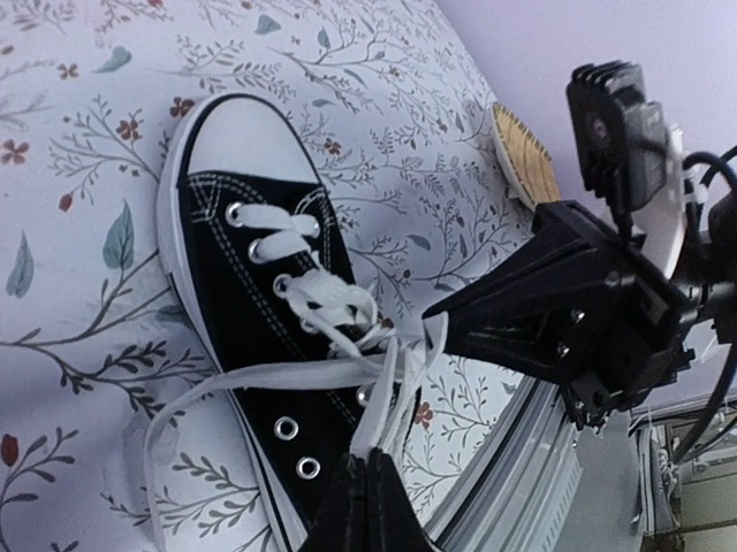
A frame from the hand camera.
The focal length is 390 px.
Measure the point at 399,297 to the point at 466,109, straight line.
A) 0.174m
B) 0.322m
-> B
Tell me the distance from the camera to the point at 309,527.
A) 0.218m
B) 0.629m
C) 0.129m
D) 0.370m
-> C
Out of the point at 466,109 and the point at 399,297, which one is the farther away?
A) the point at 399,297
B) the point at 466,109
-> B
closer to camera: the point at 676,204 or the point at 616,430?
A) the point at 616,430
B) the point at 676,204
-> B
